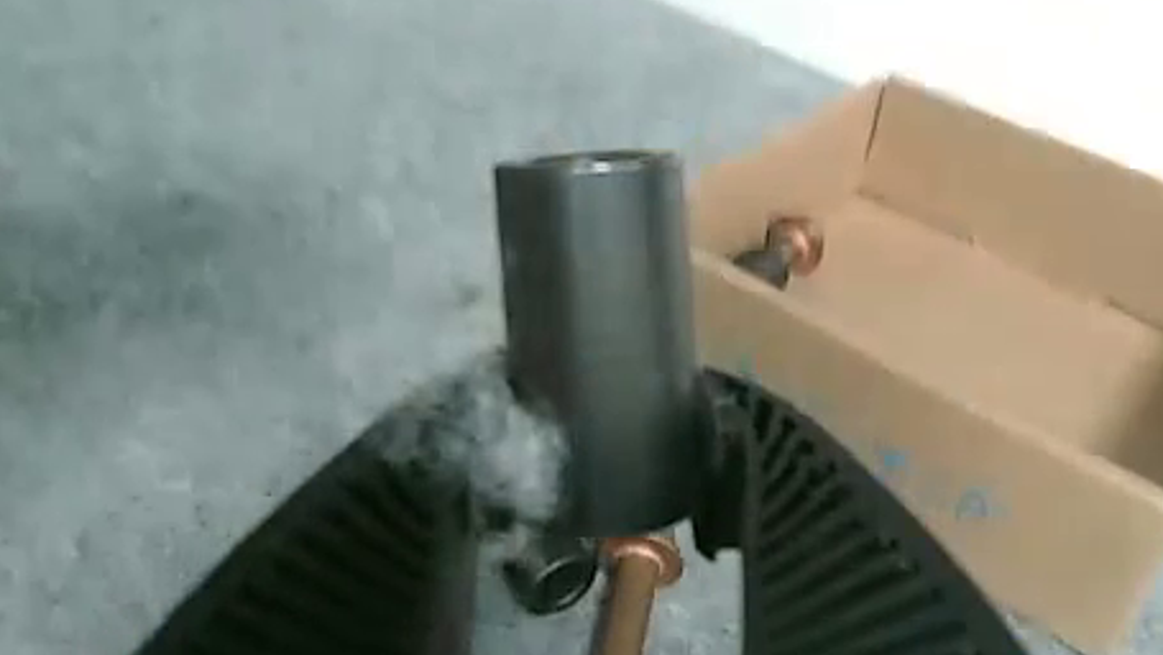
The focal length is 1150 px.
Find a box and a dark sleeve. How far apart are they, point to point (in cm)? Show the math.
Box: at (1023, 351), depth ≈ 36.5 cm
Dark sleeve: at (594, 326), depth ≈ 11.2 cm
Offset across the image ≈ 12.7 cm
Depth offset = 36.5 − 11.2 = 25.3 cm
Total distance = √(offset across the image² + depth offset²) = √(12.7² + 25.3²) = 28.3 cm
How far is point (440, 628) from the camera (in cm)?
9.2
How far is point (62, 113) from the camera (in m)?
0.418
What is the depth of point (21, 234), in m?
0.353
